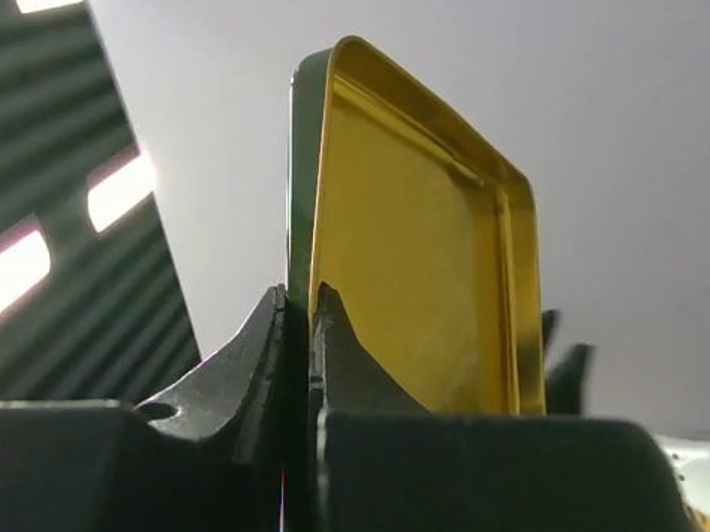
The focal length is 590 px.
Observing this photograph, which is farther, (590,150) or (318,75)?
(590,150)

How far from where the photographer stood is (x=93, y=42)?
246.5 cm

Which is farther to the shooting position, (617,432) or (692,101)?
(692,101)

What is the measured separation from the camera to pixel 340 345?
0.336 feet

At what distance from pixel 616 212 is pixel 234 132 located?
50.7 centimetres

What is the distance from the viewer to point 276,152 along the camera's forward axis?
801 mm

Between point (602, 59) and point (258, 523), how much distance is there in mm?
694

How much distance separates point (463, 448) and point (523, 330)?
0.734 feet

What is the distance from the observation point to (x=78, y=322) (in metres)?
2.53

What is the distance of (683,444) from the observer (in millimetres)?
567

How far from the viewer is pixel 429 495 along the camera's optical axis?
3.2 centimetres

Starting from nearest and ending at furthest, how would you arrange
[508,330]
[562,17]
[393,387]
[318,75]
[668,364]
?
[393,387] < [318,75] < [508,330] < [562,17] < [668,364]

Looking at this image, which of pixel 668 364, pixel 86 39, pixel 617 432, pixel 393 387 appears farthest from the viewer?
pixel 86 39

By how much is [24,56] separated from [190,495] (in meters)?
2.56

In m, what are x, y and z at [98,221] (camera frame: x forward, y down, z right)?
(2.505, -0.196, -1.122)

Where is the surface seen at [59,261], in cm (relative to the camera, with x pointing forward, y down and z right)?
(238.2, -1.8, -123.0)

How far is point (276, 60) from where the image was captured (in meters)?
0.73

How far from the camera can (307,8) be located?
27.27 inches

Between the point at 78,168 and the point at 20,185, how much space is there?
1.028 ft

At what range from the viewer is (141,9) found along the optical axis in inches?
29.25

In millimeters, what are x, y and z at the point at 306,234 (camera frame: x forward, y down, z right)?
(128, -7, -11)

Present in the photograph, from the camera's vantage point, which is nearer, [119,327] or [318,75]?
[318,75]

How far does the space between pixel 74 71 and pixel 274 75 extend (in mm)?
2036
